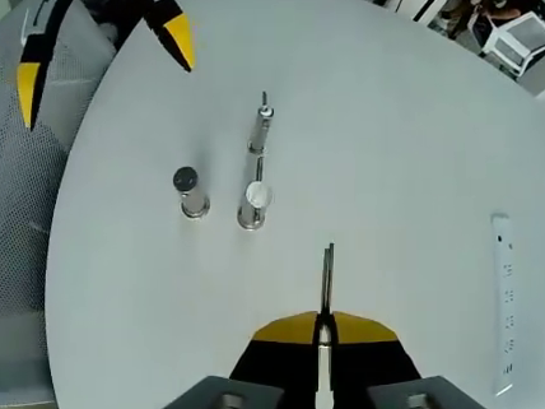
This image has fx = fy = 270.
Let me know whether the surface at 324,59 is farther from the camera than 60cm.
no
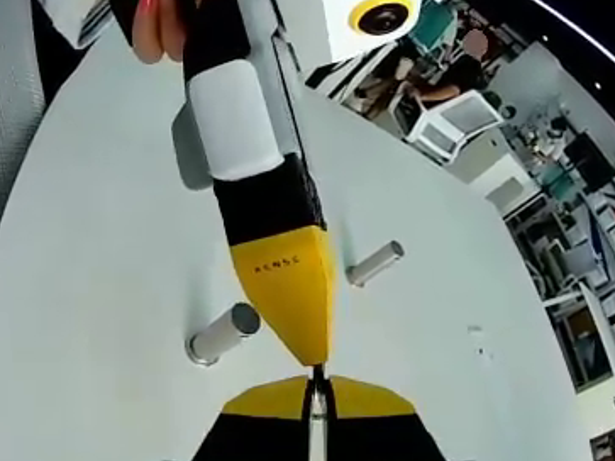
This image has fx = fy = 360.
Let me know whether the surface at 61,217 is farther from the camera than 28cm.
no
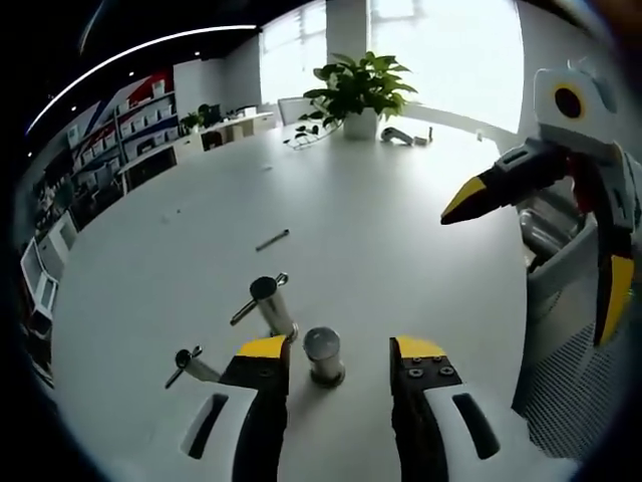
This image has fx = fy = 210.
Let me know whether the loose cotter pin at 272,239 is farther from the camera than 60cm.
no
